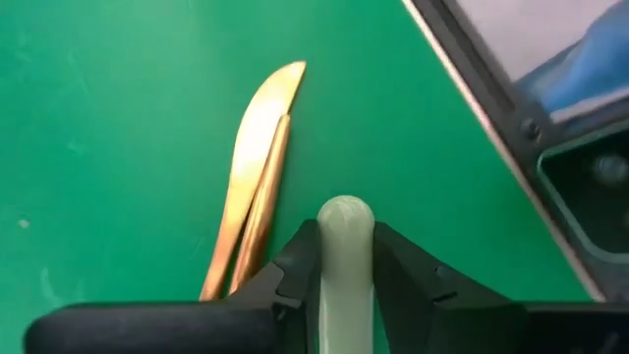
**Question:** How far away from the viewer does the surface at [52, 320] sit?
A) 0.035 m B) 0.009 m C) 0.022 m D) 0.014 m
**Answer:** A) 0.035 m

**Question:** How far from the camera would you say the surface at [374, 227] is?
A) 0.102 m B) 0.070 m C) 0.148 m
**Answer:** A) 0.102 m

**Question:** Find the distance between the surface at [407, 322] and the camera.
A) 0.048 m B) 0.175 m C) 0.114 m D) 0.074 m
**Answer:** D) 0.074 m

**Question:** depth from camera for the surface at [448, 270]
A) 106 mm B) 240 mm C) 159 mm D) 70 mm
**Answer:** D) 70 mm

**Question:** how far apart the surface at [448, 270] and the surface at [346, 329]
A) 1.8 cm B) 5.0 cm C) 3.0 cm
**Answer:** B) 5.0 cm

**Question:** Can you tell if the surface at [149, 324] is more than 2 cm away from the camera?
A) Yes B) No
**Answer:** A) Yes

